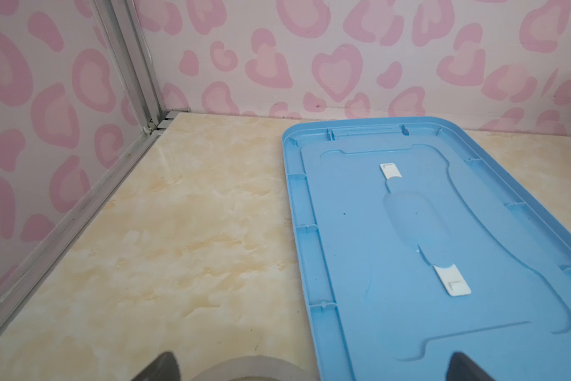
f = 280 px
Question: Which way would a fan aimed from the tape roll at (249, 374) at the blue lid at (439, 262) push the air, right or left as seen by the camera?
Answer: Right

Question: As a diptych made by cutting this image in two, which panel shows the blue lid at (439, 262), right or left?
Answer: Right

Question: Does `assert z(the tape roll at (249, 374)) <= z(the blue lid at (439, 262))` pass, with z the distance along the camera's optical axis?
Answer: Yes

